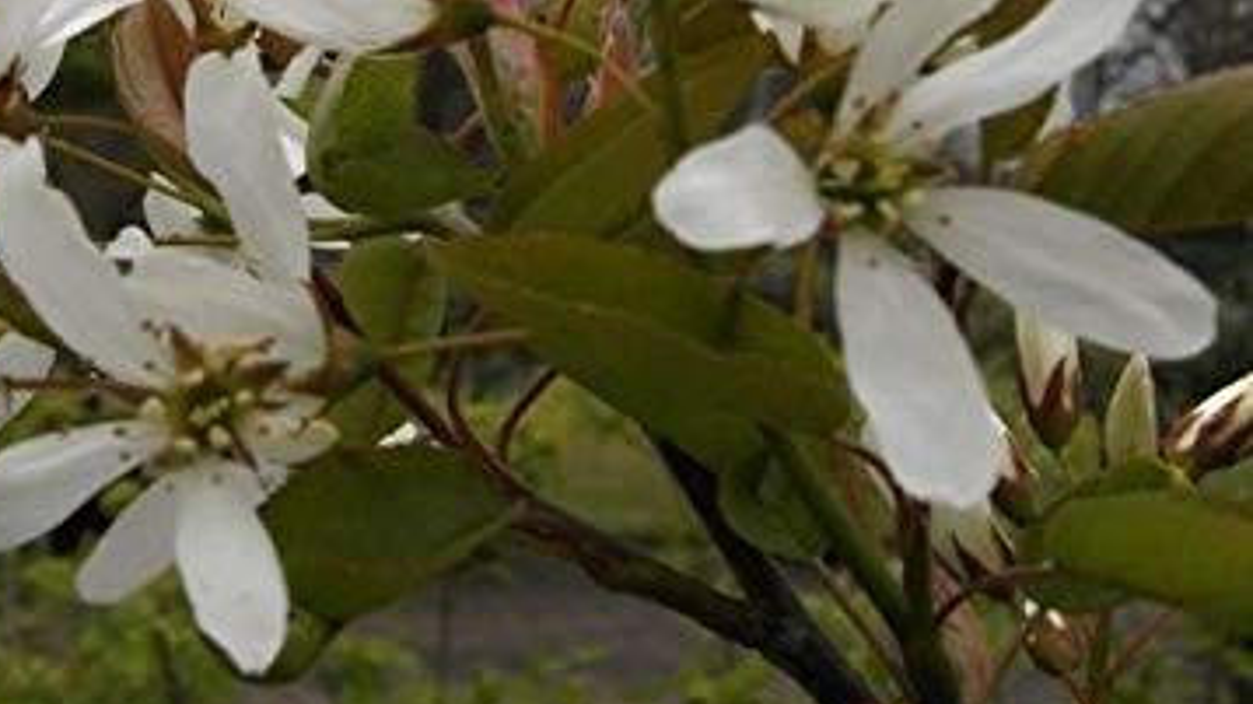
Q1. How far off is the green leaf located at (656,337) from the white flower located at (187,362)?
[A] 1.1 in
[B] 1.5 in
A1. [A] 1.1 in

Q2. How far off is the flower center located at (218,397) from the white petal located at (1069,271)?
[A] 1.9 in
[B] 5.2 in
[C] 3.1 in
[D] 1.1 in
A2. [A] 1.9 in

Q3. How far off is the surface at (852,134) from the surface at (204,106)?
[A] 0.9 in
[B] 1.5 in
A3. [B] 1.5 in

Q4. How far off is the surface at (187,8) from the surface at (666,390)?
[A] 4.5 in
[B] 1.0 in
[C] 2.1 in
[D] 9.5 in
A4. [C] 2.1 in

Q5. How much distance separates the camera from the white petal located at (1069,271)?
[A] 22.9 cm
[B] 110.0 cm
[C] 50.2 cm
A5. [A] 22.9 cm

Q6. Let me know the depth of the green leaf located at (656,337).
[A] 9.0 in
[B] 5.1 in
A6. [A] 9.0 in

